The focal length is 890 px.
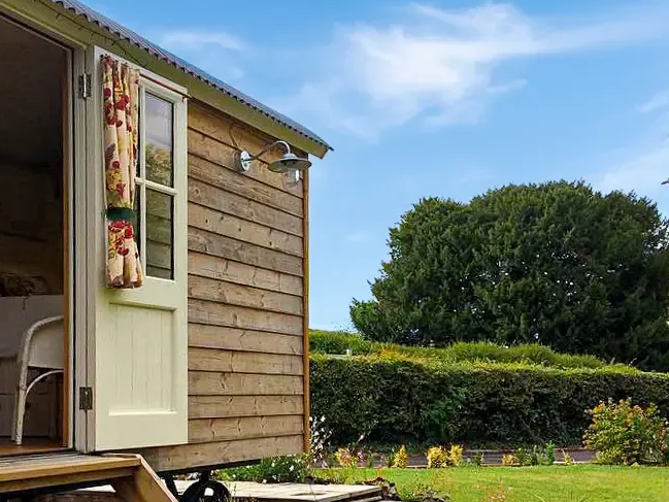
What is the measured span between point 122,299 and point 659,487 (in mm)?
6468

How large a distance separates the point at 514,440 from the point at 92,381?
12.1 metres

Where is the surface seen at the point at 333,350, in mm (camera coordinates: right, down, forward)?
(-23, 1927, 16974)

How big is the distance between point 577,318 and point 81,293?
2319 centimetres

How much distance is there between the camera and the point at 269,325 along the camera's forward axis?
5307mm

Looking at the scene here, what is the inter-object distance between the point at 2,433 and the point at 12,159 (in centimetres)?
236

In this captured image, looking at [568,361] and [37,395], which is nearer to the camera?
[37,395]

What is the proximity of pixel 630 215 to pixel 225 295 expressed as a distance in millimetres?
24883

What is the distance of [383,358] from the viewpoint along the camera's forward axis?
13844 mm

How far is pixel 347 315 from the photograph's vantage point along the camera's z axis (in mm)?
28220

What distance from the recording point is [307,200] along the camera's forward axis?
19.0 feet

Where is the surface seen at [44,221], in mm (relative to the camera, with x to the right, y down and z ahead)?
(-2238, -231, 6776)

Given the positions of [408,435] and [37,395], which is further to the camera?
[408,435]

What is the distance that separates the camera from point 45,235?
266 inches

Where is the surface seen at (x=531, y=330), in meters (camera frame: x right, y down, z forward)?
(5.65, 2.29, 25.60)

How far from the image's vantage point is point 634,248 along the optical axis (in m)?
26.8

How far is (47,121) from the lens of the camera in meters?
5.81

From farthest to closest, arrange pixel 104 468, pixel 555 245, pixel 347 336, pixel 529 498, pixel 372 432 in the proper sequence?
pixel 555 245 → pixel 347 336 → pixel 372 432 → pixel 529 498 → pixel 104 468

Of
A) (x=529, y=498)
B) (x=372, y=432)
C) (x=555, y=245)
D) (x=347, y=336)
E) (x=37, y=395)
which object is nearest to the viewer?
(x=37, y=395)

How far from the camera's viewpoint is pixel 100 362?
3785 mm

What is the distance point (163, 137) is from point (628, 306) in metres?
23.5

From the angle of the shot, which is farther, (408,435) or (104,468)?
(408,435)

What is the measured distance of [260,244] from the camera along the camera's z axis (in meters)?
5.24
